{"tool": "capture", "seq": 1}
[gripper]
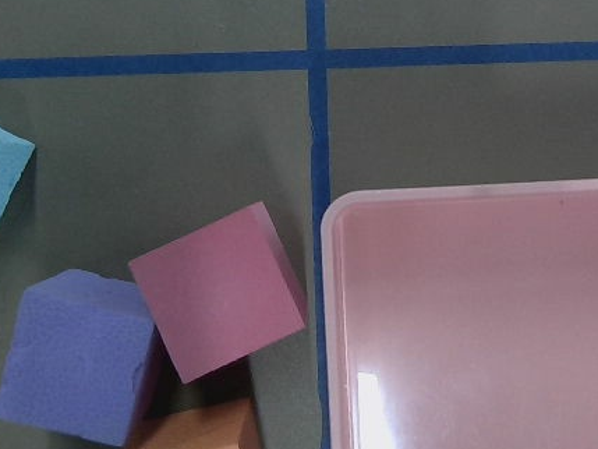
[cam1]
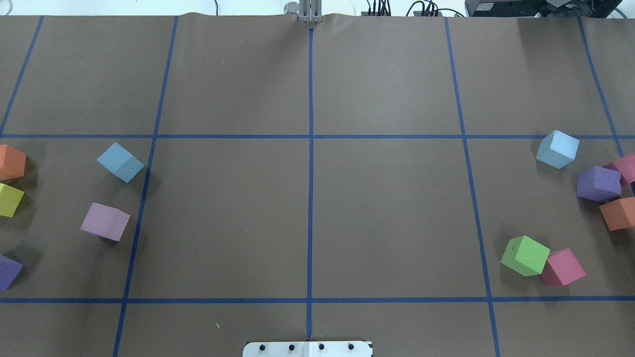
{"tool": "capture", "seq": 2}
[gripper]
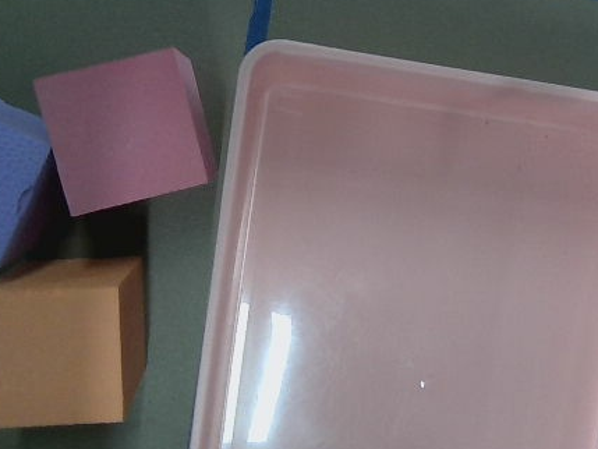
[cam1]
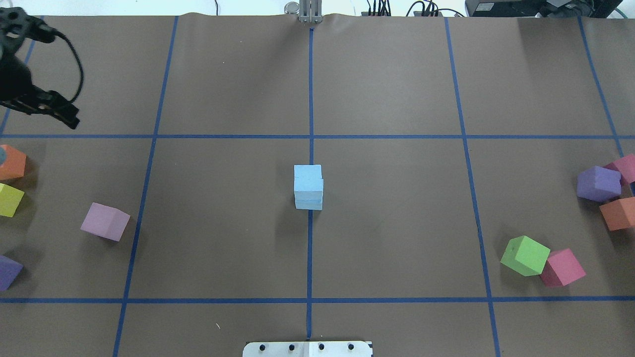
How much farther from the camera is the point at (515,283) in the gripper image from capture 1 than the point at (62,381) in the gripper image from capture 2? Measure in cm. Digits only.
5.1

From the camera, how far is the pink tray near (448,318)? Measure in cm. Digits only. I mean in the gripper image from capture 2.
35.8

